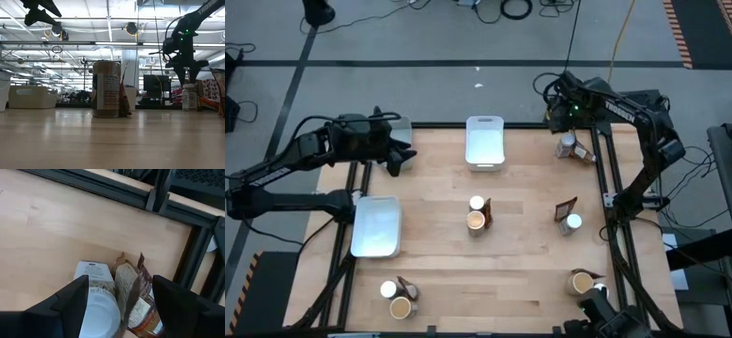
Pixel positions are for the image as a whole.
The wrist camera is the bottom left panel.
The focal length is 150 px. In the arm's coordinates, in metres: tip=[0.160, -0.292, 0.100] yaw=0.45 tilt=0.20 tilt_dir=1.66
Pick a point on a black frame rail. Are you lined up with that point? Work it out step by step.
Black frame rail: pixel (194, 258)
Spot straight below the gripper: (108, 254)
Gap right in the image ≈ 0.122 m
Gap up in the image ≈ -0.005 m
Image right, in the arm's axes = (cos(yaw), sin(yaw)) = (cos(0.45), sin(0.45)) = (0.900, 0.435)
Image up, in the arm's axes = (-sin(yaw), cos(yaw)) = (-0.435, 0.900)
Move = gap right × image right + gap up × image up = 0.122 × (0.900, 0.435) + (-0.005) × (-0.435, 0.900) = (0.112, 0.049) m
New position = tip + move = (0.160, -0.292) + (0.112, 0.049) = (0.272, -0.243) m
Distance to move = √(0.112² + 0.049²) = 0.122 m
Lined up (within 0.02 m)? 0.122 ≥ 0.02, so no
